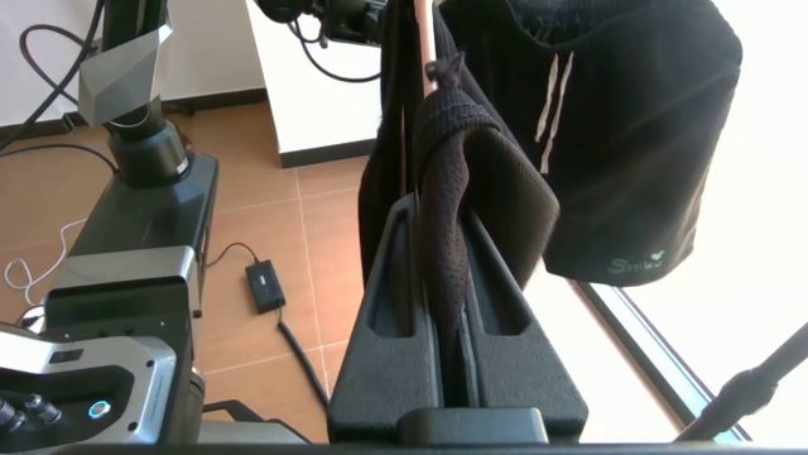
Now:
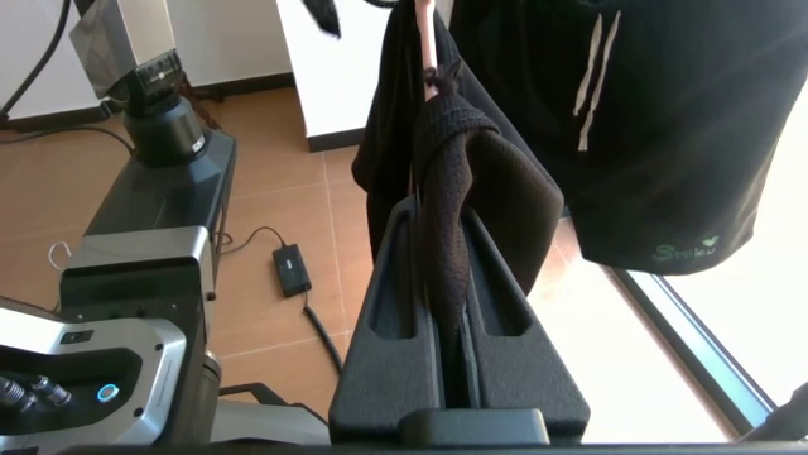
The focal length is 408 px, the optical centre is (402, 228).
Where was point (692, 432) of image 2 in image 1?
[650, 433]
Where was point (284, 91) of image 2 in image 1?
[256, 106]
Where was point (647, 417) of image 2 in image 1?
[609, 421]
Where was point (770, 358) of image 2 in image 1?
[717, 361]
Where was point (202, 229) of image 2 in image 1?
[189, 249]
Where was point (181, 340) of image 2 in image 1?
[171, 356]
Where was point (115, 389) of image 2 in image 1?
[107, 406]
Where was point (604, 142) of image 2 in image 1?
[562, 166]
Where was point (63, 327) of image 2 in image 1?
[52, 347]
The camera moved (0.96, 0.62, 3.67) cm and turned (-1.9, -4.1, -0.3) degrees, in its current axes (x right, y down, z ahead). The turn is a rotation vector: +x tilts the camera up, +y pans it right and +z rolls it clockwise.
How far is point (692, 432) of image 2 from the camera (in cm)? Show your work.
Same point in image 1: (650, 433)
Lens distortion: small
Without the rotation = (650, 433) rotated by (1.9, 4.1, 0.3) degrees = (686, 427)
Parallax in x = 686 - 692 = -6 px, too small to triangulate
Estimated depth ≈ 101.3 cm
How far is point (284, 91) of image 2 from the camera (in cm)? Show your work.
Same point in image 1: (256, 106)
Lens distortion: small
Without the rotation = (256, 106) rotated by (1.9, 4.1, 0.3) degrees = (287, 93)
Parallax in x = 287 - 284 = 3 px, too small to triangulate
Estimated depth ≈ 256.3 cm
